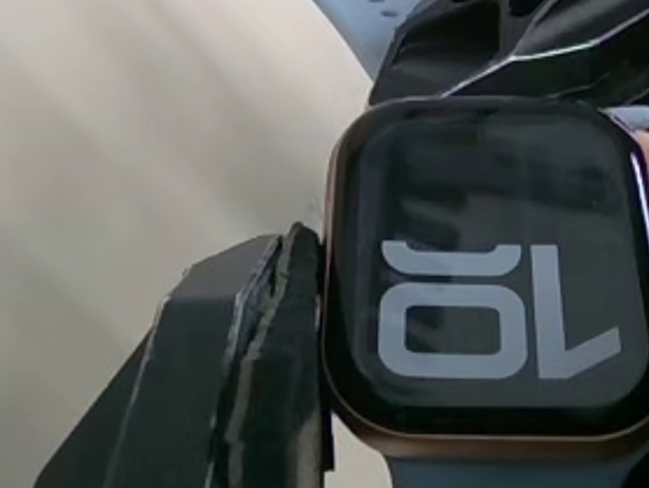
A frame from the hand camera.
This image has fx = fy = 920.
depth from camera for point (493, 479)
Approximately 0.087 m.

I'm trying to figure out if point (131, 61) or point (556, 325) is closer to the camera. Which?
Point (556, 325) sits closer.

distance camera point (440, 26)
It's 0.134 m away.

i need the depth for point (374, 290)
About 0.089 m.

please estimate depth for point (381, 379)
Depth: 0.084 m.

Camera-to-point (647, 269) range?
0.088 m or so.

